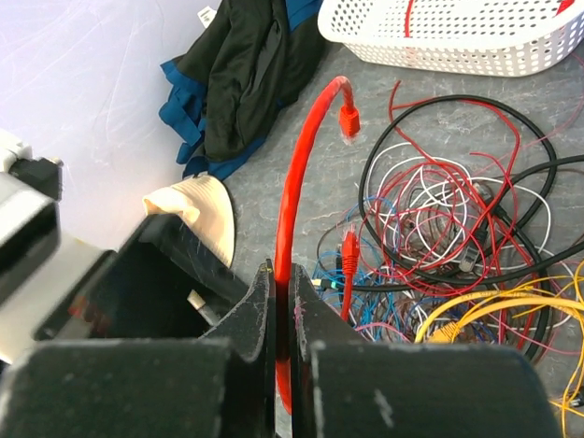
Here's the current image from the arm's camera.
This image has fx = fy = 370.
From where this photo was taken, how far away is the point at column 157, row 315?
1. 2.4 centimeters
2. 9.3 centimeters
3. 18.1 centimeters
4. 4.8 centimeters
3. 18.1 centimeters
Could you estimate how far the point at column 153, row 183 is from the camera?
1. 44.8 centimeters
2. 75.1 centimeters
2. 75.1 centimeters
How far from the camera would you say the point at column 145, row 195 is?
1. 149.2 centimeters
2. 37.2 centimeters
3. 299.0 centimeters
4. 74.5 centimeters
4. 74.5 centimeters
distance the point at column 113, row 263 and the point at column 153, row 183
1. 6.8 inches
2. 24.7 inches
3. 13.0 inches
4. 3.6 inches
2. 24.7 inches
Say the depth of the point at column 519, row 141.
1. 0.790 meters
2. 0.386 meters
2. 0.386 meters
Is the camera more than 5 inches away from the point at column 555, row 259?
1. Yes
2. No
1. Yes
